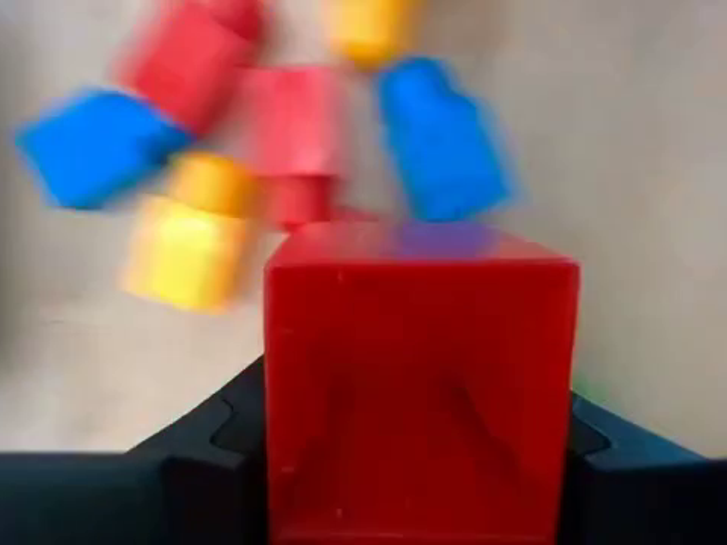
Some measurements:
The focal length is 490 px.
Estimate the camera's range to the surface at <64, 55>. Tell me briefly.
Approximately 0.201 m.

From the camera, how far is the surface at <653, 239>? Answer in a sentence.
It's roughly 0.200 m from the lens.

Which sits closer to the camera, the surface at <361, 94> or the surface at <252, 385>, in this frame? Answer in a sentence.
Pretty sure it's the surface at <252, 385>.

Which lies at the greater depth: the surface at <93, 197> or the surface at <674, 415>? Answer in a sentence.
The surface at <674, 415> lies farther out.

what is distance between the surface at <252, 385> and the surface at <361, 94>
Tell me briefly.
Roughly 0.151 m in a straight line.

